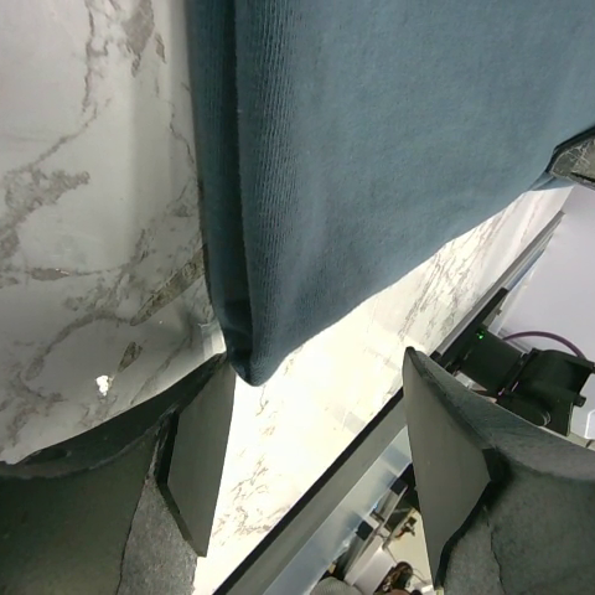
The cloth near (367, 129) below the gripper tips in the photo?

no

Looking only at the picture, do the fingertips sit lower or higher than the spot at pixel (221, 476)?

higher

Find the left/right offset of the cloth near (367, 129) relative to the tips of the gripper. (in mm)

right: 13

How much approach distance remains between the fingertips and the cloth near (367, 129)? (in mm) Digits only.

24

